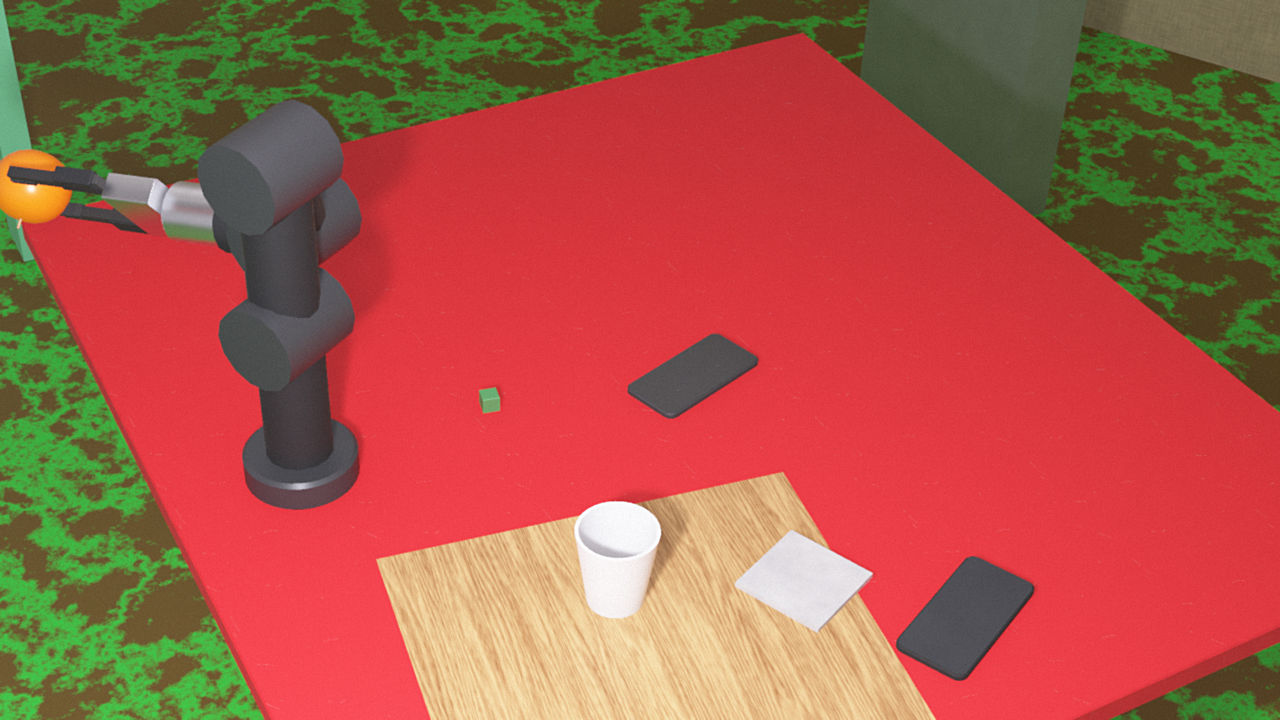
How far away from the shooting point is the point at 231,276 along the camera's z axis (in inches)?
84.43

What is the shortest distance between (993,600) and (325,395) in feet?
2.220

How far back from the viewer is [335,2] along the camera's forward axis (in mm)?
4030

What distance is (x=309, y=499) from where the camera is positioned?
5.985 ft

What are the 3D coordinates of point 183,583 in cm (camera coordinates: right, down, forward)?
(-65.0, 31.8, 261.8)

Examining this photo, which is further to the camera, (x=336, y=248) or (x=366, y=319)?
(x=366, y=319)

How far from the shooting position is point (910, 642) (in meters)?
1.710

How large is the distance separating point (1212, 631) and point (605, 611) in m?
0.577

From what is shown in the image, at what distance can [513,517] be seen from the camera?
1.837 m

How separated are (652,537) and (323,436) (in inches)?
13.91

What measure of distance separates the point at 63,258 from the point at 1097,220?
2.007 meters

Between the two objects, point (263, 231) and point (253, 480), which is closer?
point (263, 231)

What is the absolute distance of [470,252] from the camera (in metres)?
2.200

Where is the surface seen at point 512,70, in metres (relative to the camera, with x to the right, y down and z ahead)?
(-0.265, -0.601, 3.819)

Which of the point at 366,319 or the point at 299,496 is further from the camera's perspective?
the point at 366,319

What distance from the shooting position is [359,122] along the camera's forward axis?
3.633m

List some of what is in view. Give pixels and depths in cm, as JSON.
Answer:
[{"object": "tile", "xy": [804, 580], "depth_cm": 177.2}]

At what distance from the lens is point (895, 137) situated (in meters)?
2.445
